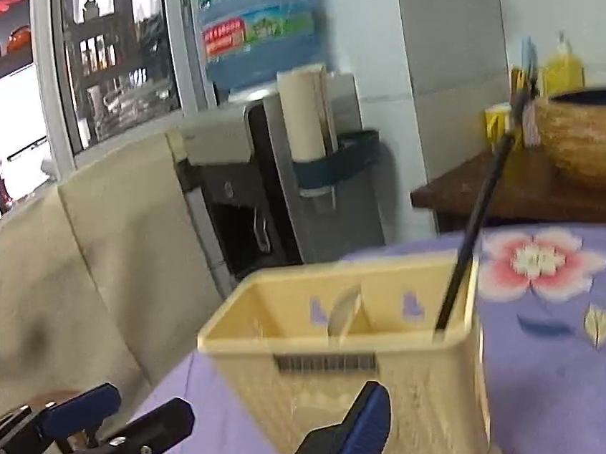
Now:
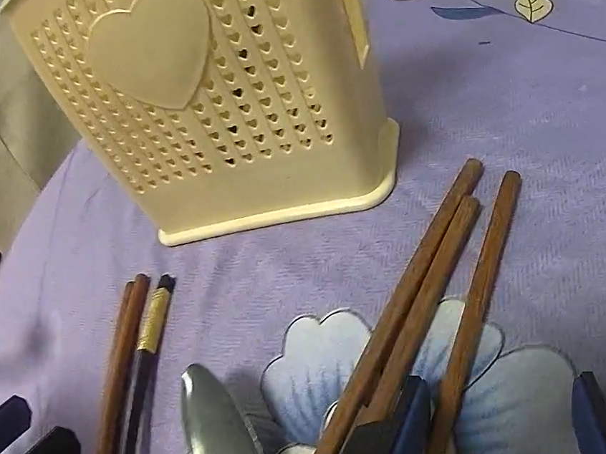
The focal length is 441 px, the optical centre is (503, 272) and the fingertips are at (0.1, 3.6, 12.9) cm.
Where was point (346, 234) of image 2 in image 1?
out of view
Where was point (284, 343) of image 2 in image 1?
out of view
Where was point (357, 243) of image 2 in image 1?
out of view
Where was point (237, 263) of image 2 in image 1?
out of view
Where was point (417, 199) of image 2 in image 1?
out of view
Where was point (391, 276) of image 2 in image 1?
out of view
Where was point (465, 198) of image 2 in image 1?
out of view
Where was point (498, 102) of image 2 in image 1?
[572, 438]
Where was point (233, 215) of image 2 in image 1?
out of view
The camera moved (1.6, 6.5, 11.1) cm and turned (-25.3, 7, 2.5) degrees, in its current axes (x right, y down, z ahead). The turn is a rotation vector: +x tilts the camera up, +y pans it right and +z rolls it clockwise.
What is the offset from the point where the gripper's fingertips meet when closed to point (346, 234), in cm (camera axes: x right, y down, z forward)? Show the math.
In image 1: out of view, so can't triangulate
Estimated depth: about 17.0 cm
Right of the camera: about -6.3 cm
Down from the camera: about -1.5 cm
Offset = (right, down, depth) - fingertips = (-6.3, -1.5, 17.0) - (0.1, 3.6, 12.9) = (-6.4, -5.1, 4.1) cm
Between the fingers? no
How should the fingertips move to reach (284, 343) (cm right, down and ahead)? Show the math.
In image 1: out of view, so can't triangulate
Estimated depth: about 14.3 cm
Right of the camera: about -7.9 cm
Down from the camera: about 2.5 cm
Offset = (right, down, depth) - fingertips = (-7.9, 2.5, 14.3) - (0.1, 3.6, 12.9) = (-8.0, -1.1, 1.4) cm
Between the fingers? no
